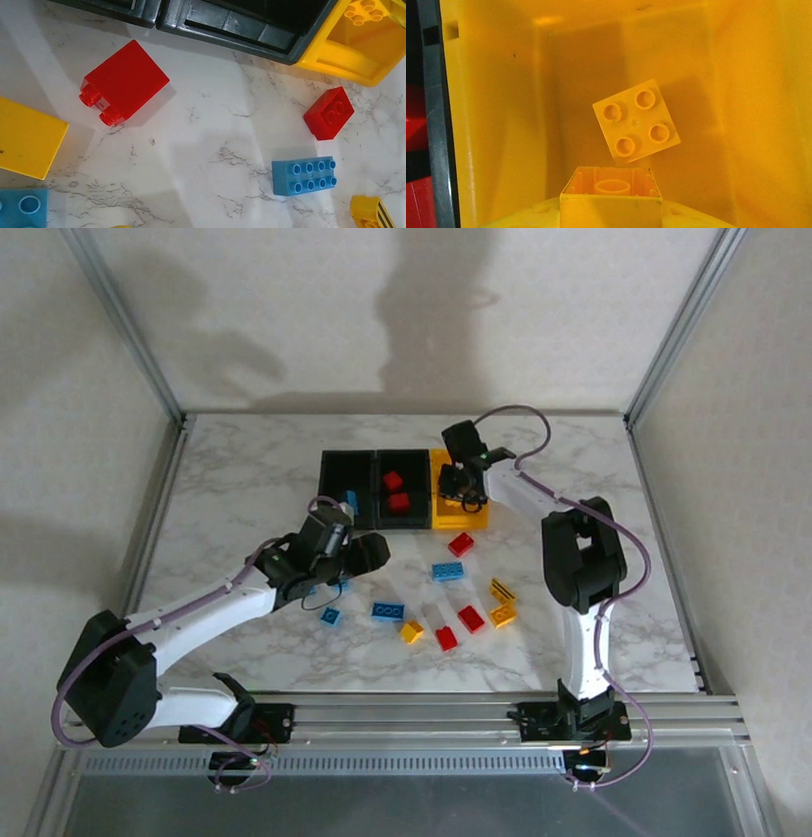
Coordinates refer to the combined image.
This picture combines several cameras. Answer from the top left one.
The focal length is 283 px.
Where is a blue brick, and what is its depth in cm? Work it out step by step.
Location: (306, 176)
Edge pixels: (302, 159), (305, 192)
Size in pixels = √((305 - 302)² + (192 - 159)²) = 33 px
Real size ≈ 3.0 cm
Distance from the camera = focal length · real size / size in pixels = 283 · 3.0 / 33 = 25.7 cm
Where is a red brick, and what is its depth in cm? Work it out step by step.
Location: (124, 81)
Edge pixels: (95, 107), (151, 59)
Size in pixels = √((151 - 95)² + (107 - 59)²) = 74 px
Real size ≈ 4.6 cm
Distance from the camera = focal length · real size / size in pixels = 283 · 4.6 / 74 = 17.6 cm
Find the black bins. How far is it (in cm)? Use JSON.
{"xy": [245, 37], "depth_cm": 20.6}
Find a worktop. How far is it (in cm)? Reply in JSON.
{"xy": [216, 148], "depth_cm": 22.9}
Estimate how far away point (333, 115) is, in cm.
27.6
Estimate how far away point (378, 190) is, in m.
0.352
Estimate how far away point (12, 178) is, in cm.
15.8
